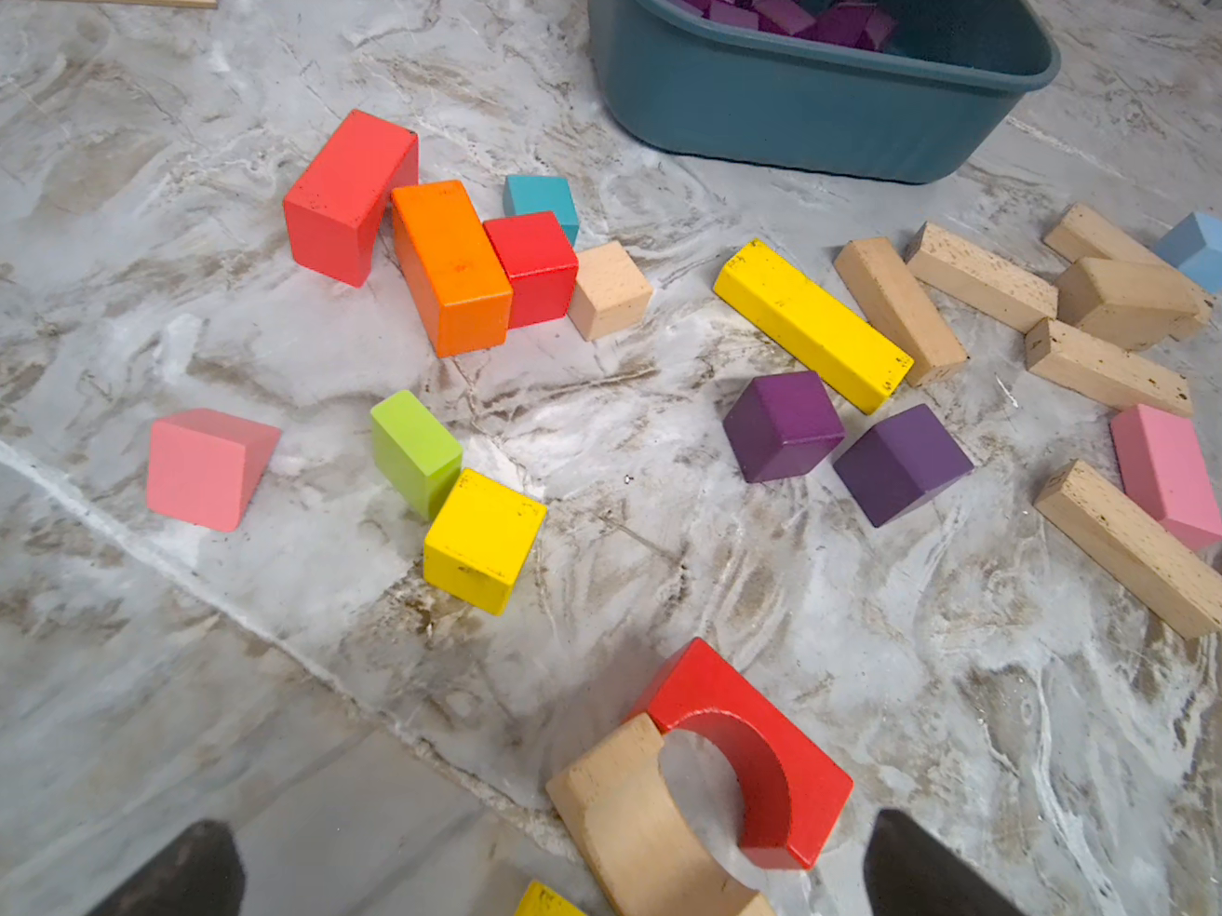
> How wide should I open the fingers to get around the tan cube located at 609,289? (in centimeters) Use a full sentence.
The width of the tan cube located at 609,289 is 3.2 cm.
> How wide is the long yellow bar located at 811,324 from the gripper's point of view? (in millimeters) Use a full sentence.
Side to side, the width of the long yellow bar located at 811,324 is about 32 mm.
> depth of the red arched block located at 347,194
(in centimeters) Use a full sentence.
The red arched block located at 347,194 lies at roughly 23.7 cm from the camera.
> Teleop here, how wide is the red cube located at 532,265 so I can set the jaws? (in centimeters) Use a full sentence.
In reality, the red cube located at 532,265 is 2.9 cm wide.
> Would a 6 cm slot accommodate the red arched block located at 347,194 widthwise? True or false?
true
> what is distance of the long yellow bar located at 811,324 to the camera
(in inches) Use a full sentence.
Seen from the camera, the long yellow bar located at 811,324 lies at a depth of 10.9 in.
